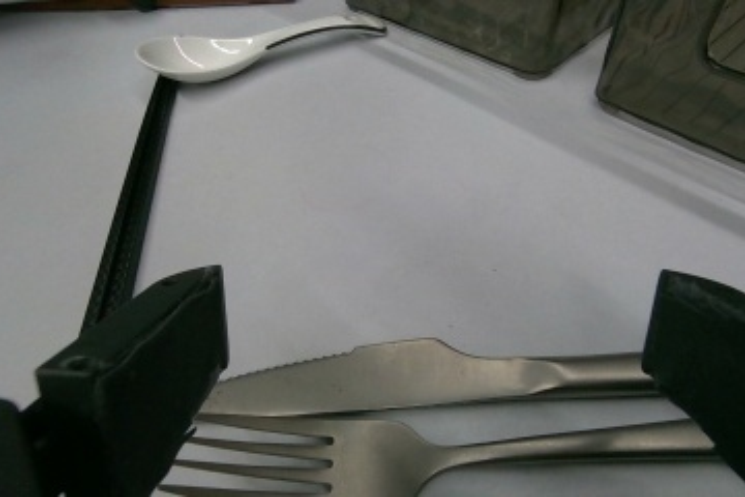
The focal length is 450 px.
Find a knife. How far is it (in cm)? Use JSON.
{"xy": [408, 373], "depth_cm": 13.1}
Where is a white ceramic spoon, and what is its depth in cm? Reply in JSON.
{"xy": [193, 59], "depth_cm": 24.5}
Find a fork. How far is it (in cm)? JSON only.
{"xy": [377, 458], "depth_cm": 11.7}
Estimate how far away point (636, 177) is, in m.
0.167
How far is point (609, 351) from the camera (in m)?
0.128
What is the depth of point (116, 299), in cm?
15.8
